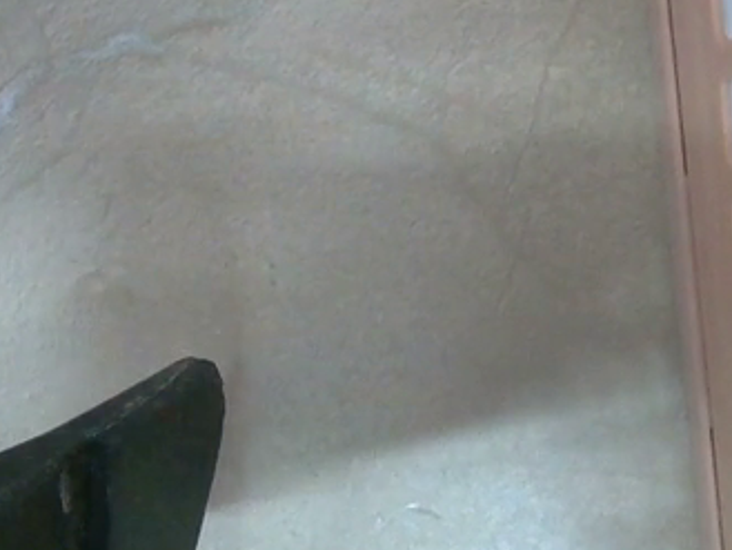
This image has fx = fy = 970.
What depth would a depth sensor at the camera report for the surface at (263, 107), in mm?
164
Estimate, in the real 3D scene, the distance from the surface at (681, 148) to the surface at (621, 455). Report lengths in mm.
60
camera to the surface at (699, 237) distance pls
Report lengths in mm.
173
